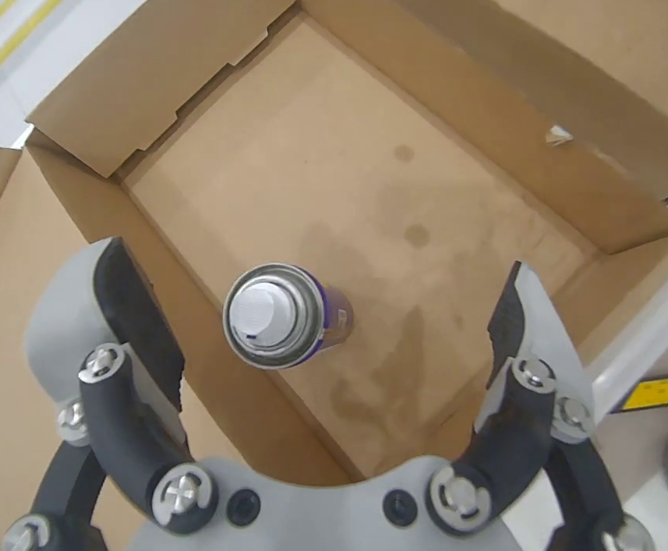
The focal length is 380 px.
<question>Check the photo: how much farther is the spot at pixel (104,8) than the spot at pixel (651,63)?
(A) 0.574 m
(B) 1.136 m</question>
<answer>B</answer>
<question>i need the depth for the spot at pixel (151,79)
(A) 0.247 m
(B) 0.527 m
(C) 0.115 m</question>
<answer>A</answer>
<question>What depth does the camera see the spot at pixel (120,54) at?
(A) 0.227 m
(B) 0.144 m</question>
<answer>A</answer>
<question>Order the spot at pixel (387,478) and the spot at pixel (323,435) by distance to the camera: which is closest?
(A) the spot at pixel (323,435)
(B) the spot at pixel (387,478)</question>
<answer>B</answer>
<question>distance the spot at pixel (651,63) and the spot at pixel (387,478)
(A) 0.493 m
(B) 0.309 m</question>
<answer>B</answer>
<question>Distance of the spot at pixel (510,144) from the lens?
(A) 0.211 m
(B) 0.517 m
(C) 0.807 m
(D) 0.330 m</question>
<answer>A</answer>
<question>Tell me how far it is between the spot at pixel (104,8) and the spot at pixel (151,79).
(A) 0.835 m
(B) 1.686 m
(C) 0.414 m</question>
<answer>B</answer>
